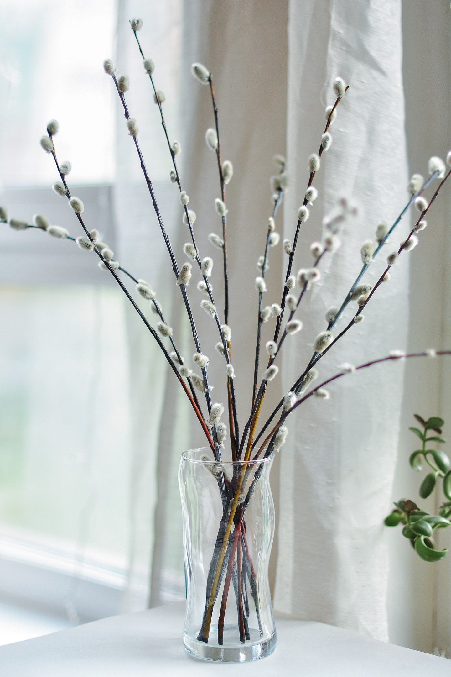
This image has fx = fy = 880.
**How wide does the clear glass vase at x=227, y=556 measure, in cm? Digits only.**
7.4

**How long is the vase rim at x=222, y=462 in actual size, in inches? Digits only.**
3.2

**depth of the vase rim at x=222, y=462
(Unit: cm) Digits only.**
77.8

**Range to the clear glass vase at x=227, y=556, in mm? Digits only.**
781

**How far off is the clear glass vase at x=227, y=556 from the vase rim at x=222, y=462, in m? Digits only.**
0.084

